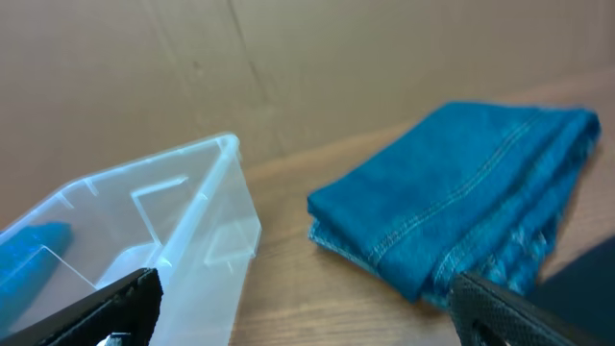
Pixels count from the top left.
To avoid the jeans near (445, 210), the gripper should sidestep left.
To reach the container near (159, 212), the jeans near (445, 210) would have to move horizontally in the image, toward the left.
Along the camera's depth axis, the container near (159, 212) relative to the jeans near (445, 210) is farther.
